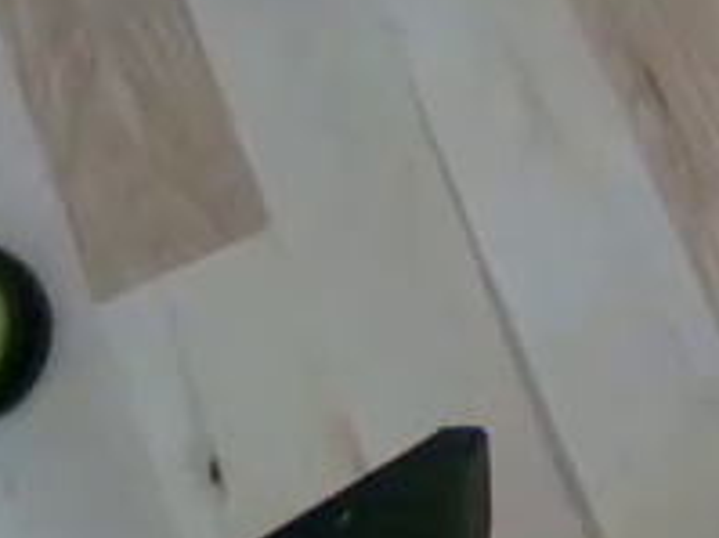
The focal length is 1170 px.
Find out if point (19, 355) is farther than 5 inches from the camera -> yes
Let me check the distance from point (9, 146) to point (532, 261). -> 5.3 inches
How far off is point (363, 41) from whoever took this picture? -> 11.7 inches
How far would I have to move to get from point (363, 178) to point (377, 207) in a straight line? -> 0.3 inches
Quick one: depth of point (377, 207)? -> 11.4 inches
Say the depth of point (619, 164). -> 10.8 inches
